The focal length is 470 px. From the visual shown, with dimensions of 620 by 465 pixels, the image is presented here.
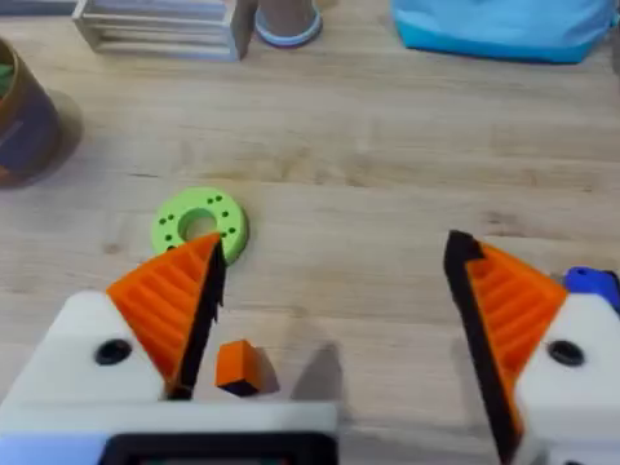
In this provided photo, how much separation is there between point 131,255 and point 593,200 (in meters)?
0.459

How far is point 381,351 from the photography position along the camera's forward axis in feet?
1.359

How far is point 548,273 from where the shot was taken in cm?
43.2

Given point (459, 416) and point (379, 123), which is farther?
point (379, 123)

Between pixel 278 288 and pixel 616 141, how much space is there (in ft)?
1.260

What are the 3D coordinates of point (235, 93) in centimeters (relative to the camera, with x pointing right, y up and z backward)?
(-8.5, 15.9, -54.2)

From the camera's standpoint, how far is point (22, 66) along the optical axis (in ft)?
1.486

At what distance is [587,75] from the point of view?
1.703 feet

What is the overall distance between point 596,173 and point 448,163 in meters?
0.148

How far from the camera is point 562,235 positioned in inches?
17.53

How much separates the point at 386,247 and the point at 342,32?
284mm

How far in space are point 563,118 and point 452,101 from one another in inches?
4.70

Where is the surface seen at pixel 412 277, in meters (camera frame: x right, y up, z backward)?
(0.096, -0.042, -0.439)

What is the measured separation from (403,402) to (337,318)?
0.090 m

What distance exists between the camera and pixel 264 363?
0.417 m

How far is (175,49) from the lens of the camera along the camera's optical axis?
1.842 feet

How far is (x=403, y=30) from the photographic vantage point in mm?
540

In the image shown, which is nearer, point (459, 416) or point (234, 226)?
point (459, 416)

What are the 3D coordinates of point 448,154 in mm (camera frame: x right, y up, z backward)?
(146, 82, -490)

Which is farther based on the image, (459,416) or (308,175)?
(308,175)

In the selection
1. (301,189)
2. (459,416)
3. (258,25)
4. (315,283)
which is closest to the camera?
(459,416)

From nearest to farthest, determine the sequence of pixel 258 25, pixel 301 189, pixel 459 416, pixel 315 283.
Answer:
pixel 459 416
pixel 315 283
pixel 301 189
pixel 258 25

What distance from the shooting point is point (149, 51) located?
0.569 meters
